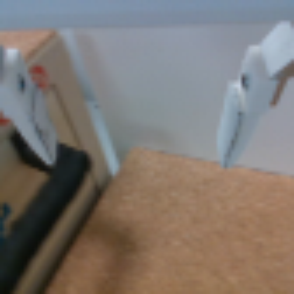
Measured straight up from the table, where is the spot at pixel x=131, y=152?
0.0cm
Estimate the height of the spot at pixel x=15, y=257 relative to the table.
15.4cm
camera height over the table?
39.2cm
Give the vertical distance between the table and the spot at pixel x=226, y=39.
18.8cm
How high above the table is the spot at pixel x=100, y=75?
12.9cm
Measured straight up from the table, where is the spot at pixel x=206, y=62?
15.9cm
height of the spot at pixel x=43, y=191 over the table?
15.6cm
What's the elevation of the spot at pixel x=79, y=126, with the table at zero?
10.3cm
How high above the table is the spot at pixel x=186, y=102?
9.8cm
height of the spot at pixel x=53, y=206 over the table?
15.2cm
